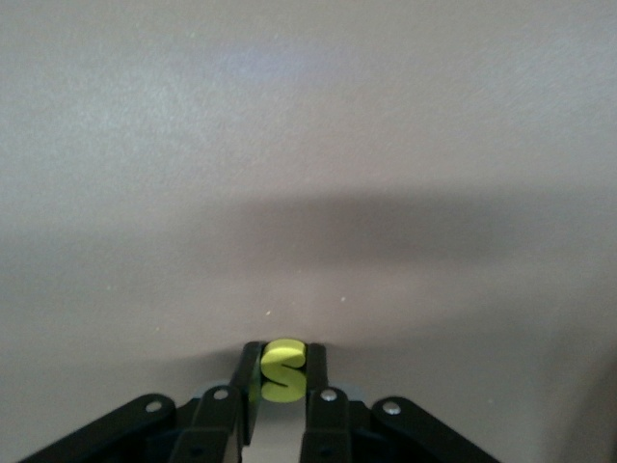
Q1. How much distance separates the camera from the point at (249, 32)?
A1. 5.5 inches.

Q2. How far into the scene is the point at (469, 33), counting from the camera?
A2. 5.5 inches.

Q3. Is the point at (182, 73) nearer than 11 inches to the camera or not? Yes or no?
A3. Yes.

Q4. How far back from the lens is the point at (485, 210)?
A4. 5.9 inches.

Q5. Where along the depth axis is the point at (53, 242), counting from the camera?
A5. 6.0 inches.

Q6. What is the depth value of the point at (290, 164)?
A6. 5.8 inches.

